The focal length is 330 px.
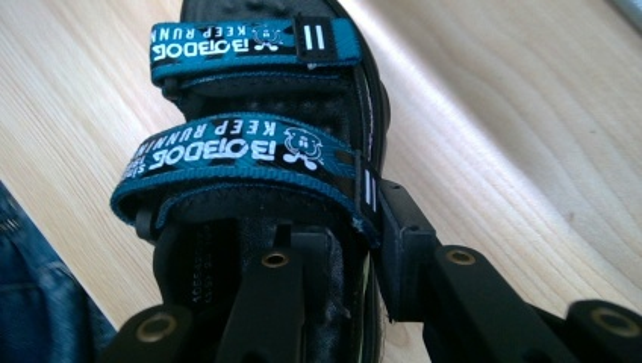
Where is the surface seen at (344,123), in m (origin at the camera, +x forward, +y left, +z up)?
(0.114, -0.008, 0.020)

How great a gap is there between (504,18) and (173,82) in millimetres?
159

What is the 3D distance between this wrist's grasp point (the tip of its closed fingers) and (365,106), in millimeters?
33

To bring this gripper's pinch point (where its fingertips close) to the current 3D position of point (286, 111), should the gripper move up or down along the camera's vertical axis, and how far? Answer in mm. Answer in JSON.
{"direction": "up", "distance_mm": 30}

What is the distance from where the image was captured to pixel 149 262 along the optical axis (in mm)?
174

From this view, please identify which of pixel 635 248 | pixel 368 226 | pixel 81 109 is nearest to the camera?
pixel 368 226

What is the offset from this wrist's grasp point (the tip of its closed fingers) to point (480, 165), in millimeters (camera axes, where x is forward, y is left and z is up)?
(50, -70, 14)

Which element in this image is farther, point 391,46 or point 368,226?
point 391,46

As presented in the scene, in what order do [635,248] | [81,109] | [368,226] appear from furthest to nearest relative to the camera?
1. [81,109]
2. [635,248]
3. [368,226]

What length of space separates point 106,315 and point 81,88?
12.4 centimetres

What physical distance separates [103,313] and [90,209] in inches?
2.25

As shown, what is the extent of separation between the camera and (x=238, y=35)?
9.7 cm

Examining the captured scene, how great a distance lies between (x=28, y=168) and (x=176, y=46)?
151 millimetres

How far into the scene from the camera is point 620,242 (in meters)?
0.16

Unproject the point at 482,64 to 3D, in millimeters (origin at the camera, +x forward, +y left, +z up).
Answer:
(163, -81, 58)

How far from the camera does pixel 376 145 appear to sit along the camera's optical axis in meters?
0.12

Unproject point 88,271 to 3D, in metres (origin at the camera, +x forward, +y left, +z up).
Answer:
(0.177, 0.126, -0.049)

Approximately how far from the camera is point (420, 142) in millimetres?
164

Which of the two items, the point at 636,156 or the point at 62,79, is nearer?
the point at 636,156

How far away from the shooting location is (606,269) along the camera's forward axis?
158mm

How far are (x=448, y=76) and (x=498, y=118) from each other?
0.03 meters

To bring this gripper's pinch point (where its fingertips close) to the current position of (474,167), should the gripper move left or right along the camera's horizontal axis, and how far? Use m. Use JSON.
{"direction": "right", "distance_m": 0.067}

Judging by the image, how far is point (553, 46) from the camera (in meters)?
0.16

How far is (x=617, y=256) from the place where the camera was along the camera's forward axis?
15.8 cm

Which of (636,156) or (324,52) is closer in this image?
(324,52)

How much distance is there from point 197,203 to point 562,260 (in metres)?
0.17

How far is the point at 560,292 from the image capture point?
0.16m
